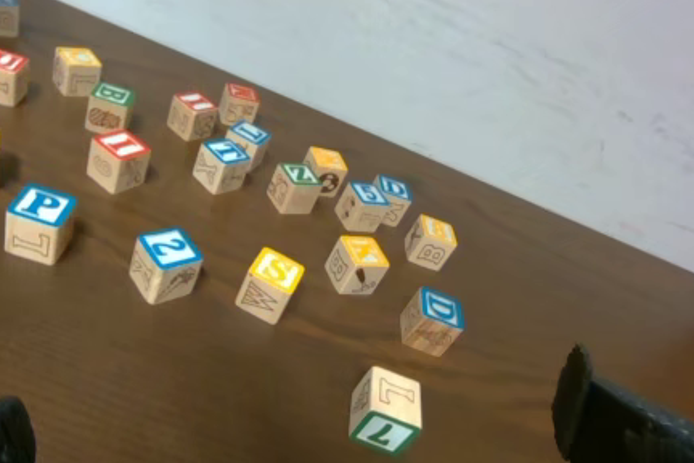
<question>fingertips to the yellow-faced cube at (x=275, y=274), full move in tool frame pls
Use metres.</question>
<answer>0.006 metres to the left, 0.079 metres down, 0.210 metres forward</answer>
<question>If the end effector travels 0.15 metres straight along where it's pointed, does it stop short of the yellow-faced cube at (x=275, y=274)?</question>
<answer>yes</answer>
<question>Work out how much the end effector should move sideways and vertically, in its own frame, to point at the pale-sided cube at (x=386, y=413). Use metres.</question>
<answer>0.053 metres to the right, 0.123 metres down</answer>
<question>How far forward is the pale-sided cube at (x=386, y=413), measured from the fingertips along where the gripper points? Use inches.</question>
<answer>5.4 inches</answer>
